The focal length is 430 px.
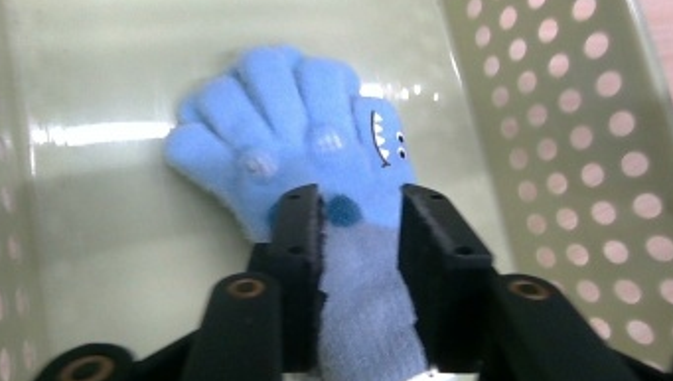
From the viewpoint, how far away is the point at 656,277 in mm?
153

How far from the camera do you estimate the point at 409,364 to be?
0.14 m

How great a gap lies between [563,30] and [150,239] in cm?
17.8

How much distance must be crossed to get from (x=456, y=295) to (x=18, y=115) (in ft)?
0.53

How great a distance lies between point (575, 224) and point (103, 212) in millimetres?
185

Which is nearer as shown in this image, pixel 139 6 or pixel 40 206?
pixel 40 206

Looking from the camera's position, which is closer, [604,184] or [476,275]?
[476,275]

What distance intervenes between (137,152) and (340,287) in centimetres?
9.3

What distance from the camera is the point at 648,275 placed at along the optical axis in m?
0.15

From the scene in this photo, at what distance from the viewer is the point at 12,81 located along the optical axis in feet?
0.49

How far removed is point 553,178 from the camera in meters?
0.18

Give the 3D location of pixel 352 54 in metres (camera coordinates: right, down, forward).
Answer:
(0.007, -0.064, 0.203)

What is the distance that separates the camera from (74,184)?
0.15 meters

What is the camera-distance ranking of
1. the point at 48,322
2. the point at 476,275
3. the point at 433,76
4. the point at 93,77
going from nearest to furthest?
the point at 476,275 → the point at 48,322 → the point at 93,77 → the point at 433,76

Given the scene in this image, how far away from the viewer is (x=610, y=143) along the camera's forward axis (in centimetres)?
16.0

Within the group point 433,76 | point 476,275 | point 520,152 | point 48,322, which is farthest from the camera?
point 433,76

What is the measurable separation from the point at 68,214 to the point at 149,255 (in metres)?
0.03

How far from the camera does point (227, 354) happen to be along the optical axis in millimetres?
47

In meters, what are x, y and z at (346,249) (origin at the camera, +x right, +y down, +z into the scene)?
(0.003, 0.021, 0.152)

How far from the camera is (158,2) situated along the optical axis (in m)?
0.18

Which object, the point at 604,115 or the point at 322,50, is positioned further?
the point at 322,50

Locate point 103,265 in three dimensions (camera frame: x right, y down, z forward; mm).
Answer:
(-84, 27, 150)
